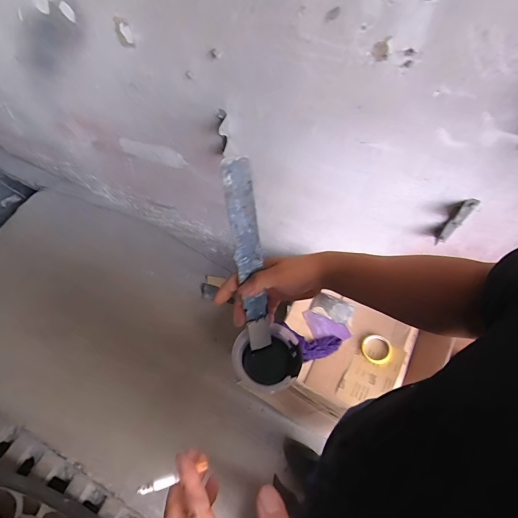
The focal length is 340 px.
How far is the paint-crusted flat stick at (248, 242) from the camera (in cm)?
43.1
